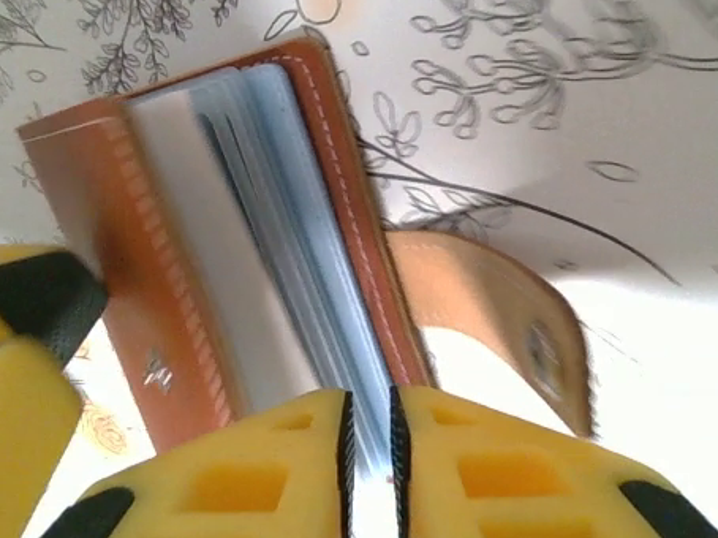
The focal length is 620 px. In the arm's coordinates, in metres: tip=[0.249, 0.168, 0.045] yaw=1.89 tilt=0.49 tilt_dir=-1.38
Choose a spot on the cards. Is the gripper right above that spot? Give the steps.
Cards: at (274, 212)
Spot straight below the gripper: (452, 301)
Error right in the image ≈ -0.033 m
Error up in the image ≈ 0.018 m
Image right, in the arm's axes = (cos(yaw), sin(yaw)) = (cos(1.89), sin(1.89)) = (-0.314, 0.949)
Image up, in the arm's axes = (-sin(yaw), cos(yaw)) = (-0.949, -0.314)
Move = error right * image right + error up * image up = -0.033 * (-0.314, 0.949) + 0.018 * (-0.949, -0.314) = (-0.007, -0.037) m
Target = tip + move = (0.249, 0.168) + (-0.007, -0.037) = (0.242, 0.131) m
Length of the move = sqrt((-0.007)^2 + (-0.037)^2) = 0.038 m
Lined up (within 0.02 m)? 0.038 >= 0.02, so no
